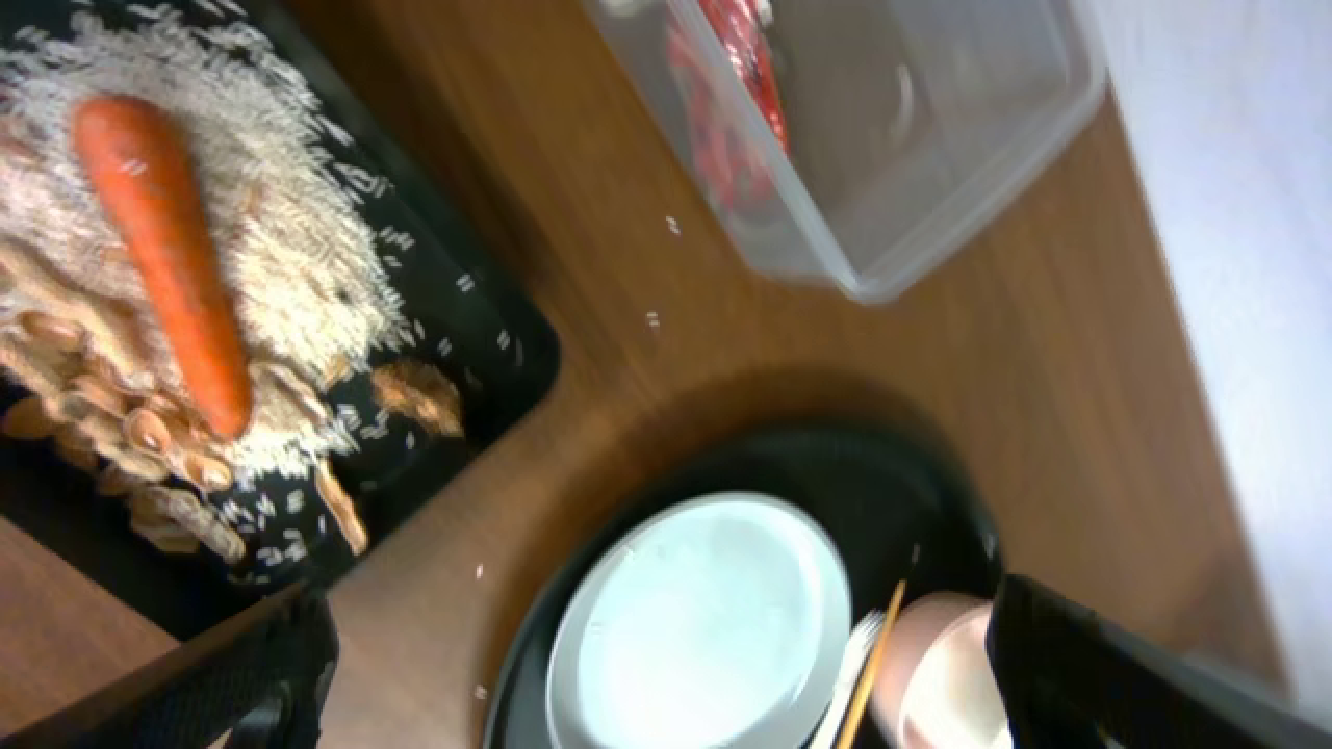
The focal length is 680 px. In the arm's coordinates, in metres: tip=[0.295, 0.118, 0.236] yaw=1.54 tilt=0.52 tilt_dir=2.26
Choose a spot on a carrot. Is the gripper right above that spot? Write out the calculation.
Carrot: pixel (132, 148)
Spot straight below the gripper: (459, 389)
Gap right in the picture ≈ -0.112 m
Gap up in the picture ≈ 0.094 m
Picture right, in the arm's axes = (cos(yaw), sin(yaw)) = (cos(1.54), sin(1.54)) = (0.031, 1.000)
Picture up, in the arm's axes = (-sin(yaw), cos(yaw)) = (-1.000, 0.031)
Move = gap right × picture right + gap up × picture up = -0.112 × (0.031, 1.000) + 0.094 × (-1.000, 0.031) = (-0.097, -0.109) m
Target = tip + move = (0.295, 0.118) + (-0.097, -0.109) = (0.198, 0.009) m
Distance to move = √((-0.097)² + (-0.109)²) = 0.146 m
Lined up (within 0.02 m)? 0.146 ≥ 0.02, so no
